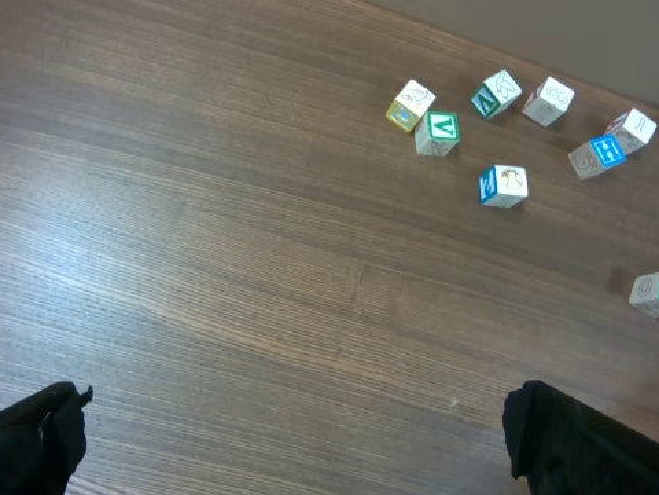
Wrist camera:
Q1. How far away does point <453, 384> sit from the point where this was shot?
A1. Roughly 38.5cm.

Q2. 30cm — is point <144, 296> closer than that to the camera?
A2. No.

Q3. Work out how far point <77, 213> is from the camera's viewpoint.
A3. Somewhere near 36.1cm.

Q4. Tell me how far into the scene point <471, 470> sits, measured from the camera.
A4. 36.7cm from the camera.

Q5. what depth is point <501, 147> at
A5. Close to 46.9cm.

